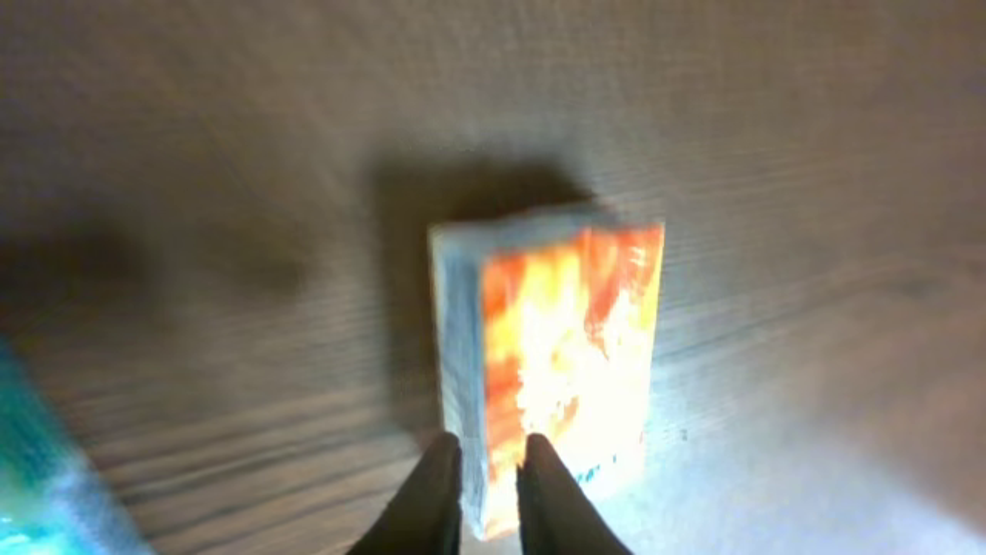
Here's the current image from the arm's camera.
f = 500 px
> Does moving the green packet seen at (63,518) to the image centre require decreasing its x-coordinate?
no
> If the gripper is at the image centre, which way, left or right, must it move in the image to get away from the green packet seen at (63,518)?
right
